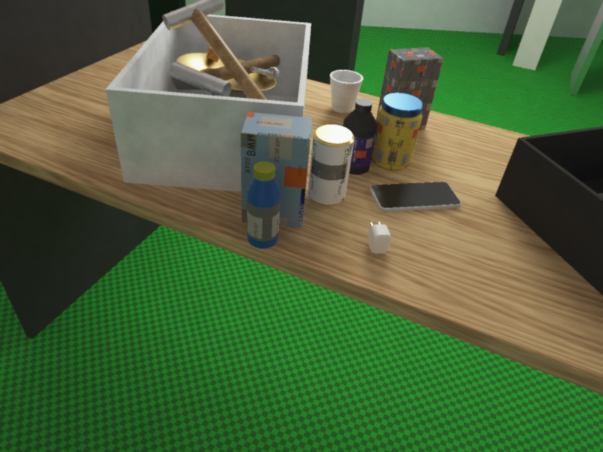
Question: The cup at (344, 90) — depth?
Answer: The cup at (344, 90) lies at roughly 105.6 cm from the camera.

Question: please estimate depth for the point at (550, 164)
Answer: From where the picture was taken, the point at (550, 164) is about 75.4 cm away.

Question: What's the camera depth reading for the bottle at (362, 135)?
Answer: By my estimate, the bottle at (362, 135) is 85.4 cm from the camera.

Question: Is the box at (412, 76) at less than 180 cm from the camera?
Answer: yes

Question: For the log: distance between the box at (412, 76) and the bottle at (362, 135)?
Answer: The Euclidean distance from the box at (412, 76) to the bottle at (362, 135) measures 21.2 cm.

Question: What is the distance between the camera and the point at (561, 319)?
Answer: Seen from the camera, the point at (561, 319) lies at a depth of 66.3 cm.

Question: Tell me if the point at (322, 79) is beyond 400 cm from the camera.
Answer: no

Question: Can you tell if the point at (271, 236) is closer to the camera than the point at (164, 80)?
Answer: yes

